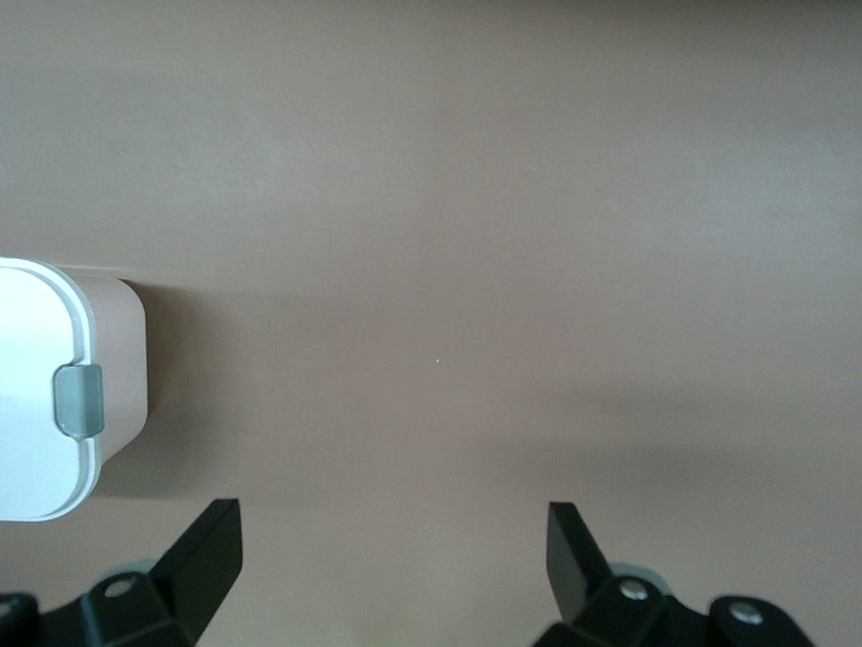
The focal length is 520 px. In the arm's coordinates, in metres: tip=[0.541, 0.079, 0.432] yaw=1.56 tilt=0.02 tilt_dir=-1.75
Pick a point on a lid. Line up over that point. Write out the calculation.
Lid: at (51, 410)
Where the gripper would land: (428, 335)
Offset right in the picture: about -0.328 m
Offset up in the picture: about -0.044 m
Picture right, in the arm's axes = (cos(yaw), sin(yaw)) = (cos(1.56), sin(1.56)) = (0.011, 1.000)
Picture up, in the arm's axes = (-sin(yaw), cos(yaw)) = (-1.000, 0.011)
Move = offset right * picture right + offset up * picture up = -0.328 * (0.011, 1.000) + (-0.044) * (-1.000, 0.011) = (0.040, -0.328) m
Target = tip + move = (0.541, 0.079) + (0.040, -0.328) = (0.581, -0.249) m
Distance to move = sqrt(0.040^2 + (-0.328)^2) = 0.330 m
Lined up to begin with (within 0.02 m)? 0.330 >= 0.02, so no
